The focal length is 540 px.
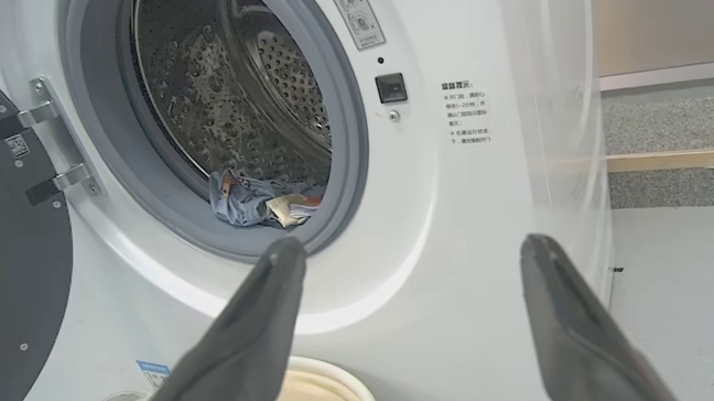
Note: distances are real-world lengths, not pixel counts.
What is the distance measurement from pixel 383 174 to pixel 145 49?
359 mm

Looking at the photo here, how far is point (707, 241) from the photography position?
88.2 cm

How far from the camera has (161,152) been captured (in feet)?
2.15

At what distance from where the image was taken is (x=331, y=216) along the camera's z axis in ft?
1.69

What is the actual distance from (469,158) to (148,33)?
44.3 centimetres

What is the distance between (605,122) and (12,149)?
3.414 ft

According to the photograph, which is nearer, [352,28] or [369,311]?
[352,28]

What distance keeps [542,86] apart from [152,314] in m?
0.55

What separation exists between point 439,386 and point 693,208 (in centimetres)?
72.4

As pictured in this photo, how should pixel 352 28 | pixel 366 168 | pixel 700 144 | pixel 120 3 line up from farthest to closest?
pixel 700 144
pixel 120 3
pixel 366 168
pixel 352 28

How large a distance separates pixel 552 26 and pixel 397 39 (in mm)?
163

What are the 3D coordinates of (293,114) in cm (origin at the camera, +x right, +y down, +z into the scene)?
(-10.5, -14.3, 90.9)

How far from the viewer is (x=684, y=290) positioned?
2.627 feet

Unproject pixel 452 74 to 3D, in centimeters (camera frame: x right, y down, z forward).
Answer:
(6.6, -8.7, 36.9)

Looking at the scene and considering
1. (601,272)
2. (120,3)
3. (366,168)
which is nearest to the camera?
(366,168)

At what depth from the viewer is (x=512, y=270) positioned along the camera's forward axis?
1.408 ft

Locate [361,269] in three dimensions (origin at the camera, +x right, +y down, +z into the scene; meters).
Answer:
(0.005, 0.067, 0.534)

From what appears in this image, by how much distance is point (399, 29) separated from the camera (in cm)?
38.9

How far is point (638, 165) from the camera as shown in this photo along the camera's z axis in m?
0.99

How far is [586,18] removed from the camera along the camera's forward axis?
2.108ft

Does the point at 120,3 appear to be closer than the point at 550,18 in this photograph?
No

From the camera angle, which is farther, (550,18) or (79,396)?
(79,396)

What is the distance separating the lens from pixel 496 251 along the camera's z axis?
0.43 meters
